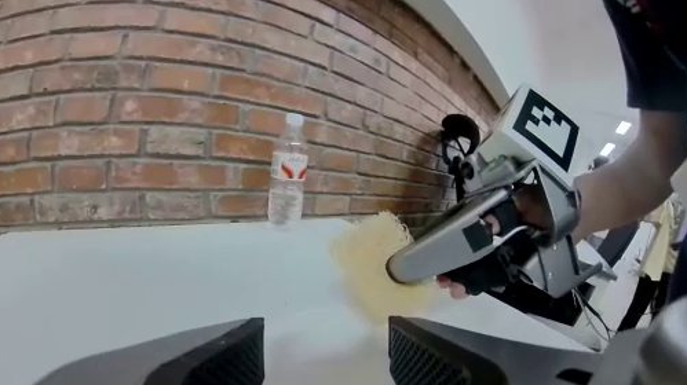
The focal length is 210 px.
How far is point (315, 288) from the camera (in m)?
0.245
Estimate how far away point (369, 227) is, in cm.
16.7
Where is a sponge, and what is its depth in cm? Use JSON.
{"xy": [364, 250], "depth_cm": 16.2}
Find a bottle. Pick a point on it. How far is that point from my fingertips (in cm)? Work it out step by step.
Where the fingertips would meet: pixel (343, 313), depth ≈ 11.0 cm
Bottle: pixel (291, 153), depth ≈ 36.2 cm
Forward = object depth − fingertip depth = 36.2 − 11.0 = 25.2 cm
Right of the fingertips ≈ -7.7 cm
Down from the fingertips ≈ -17.1 cm
Total distance = √(forward² + right² + down²) = √(25.2² + (-7.7)² + (-17.1)²) = 31.4 cm
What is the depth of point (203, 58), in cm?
28.9
